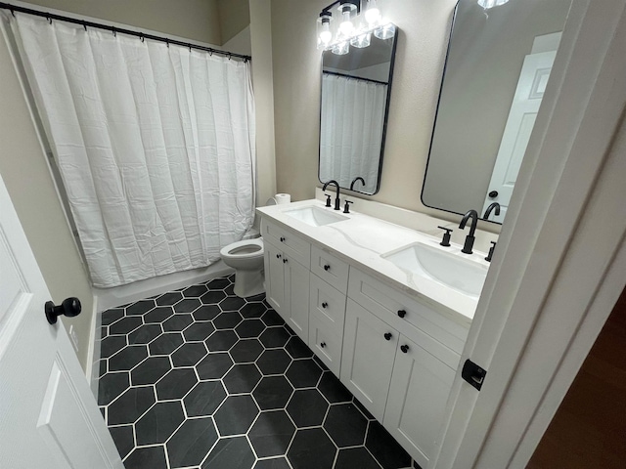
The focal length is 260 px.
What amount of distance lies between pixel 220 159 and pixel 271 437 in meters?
1.97

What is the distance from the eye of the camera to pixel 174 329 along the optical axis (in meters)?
1.88

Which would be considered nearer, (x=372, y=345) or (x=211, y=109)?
(x=372, y=345)

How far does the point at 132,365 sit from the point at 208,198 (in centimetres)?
133

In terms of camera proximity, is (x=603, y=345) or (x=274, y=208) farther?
(x=274, y=208)

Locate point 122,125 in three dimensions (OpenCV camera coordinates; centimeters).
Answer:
(-130, -75, 178)

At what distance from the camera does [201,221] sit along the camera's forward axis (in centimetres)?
228

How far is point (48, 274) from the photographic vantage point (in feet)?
3.78

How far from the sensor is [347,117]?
1.76 m

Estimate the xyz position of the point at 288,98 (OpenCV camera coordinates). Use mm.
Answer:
(-211, -1154, 2195)

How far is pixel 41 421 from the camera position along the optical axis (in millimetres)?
515

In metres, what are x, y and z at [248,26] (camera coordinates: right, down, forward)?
(-0.51, -1.67, 2.08)

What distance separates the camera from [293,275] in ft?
5.28

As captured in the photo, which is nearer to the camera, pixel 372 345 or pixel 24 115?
pixel 372 345

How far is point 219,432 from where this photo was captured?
124 centimetres

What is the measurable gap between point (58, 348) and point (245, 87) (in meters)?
2.18

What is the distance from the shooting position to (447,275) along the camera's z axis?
3.88 ft

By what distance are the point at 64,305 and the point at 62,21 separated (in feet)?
6.09

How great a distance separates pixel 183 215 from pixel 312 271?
4.53 ft

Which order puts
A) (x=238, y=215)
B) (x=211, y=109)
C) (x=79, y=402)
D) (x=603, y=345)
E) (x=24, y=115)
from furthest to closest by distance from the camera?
(x=238, y=215)
(x=211, y=109)
(x=24, y=115)
(x=79, y=402)
(x=603, y=345)

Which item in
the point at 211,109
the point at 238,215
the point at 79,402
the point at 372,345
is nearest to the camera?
the point at 79,402

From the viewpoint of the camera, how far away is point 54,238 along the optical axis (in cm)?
134

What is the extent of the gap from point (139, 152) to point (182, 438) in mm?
1790
